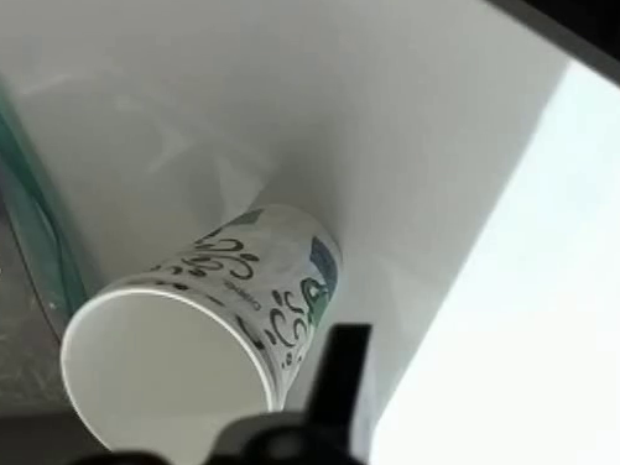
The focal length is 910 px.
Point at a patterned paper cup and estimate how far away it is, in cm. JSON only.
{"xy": [187, 340], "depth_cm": 35.2}
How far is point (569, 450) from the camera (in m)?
0.470
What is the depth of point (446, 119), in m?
0.410
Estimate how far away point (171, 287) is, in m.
0.327
